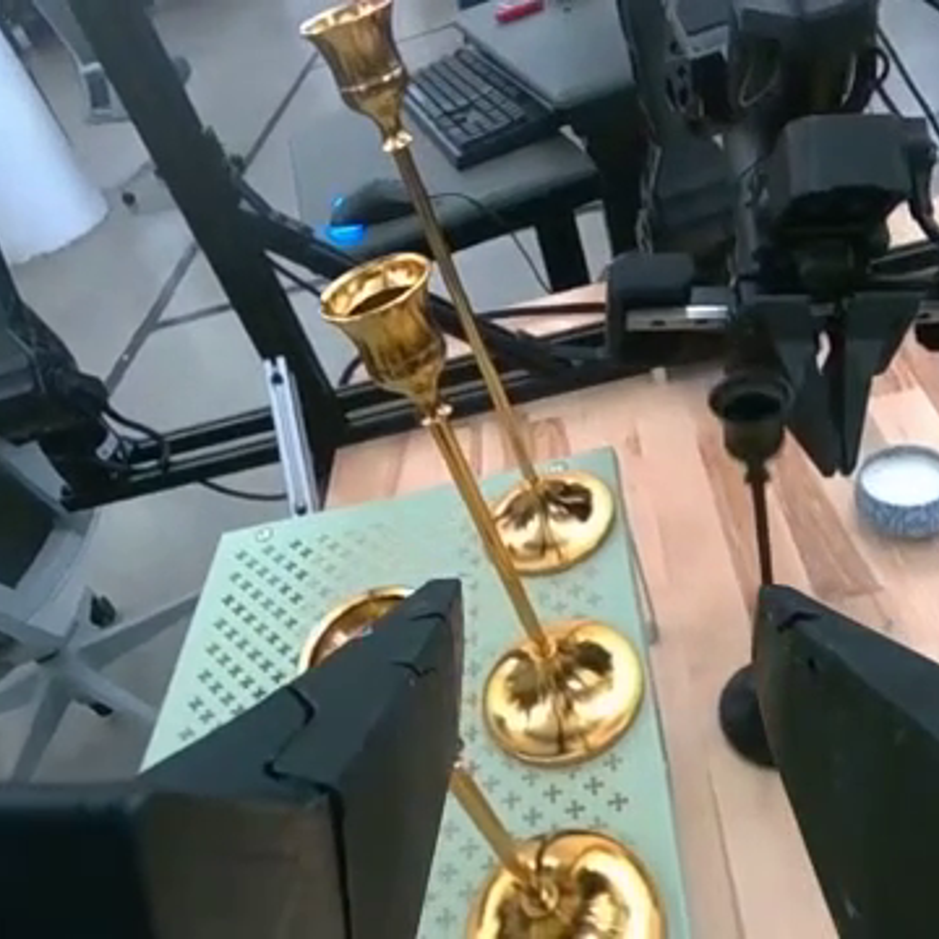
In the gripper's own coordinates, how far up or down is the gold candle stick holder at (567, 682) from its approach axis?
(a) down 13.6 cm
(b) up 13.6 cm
a
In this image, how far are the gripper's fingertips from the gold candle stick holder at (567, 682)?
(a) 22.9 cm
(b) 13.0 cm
a
